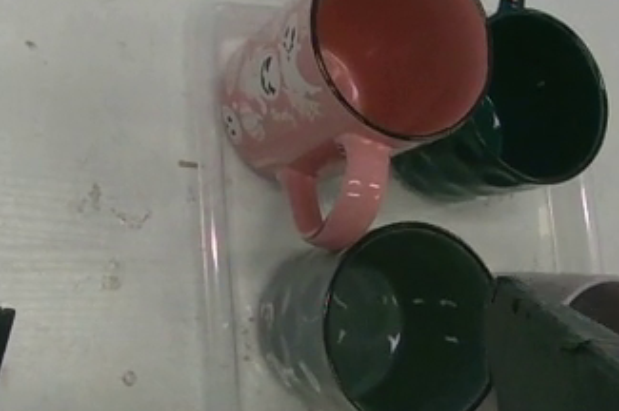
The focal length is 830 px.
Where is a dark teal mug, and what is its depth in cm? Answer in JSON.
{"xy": [524, 145], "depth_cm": 45.2}
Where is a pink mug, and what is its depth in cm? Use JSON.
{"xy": [368, 82], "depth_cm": 43.5}
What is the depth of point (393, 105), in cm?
40.9
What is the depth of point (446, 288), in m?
0.39
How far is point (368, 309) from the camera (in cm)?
43.1
